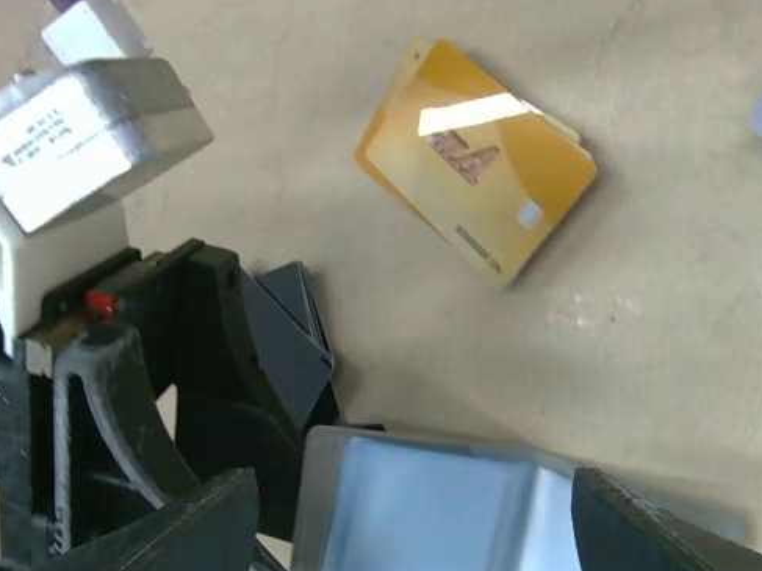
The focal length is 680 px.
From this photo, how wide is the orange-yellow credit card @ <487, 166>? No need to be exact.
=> 5 cm
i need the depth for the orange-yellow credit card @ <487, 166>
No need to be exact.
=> 25 cm
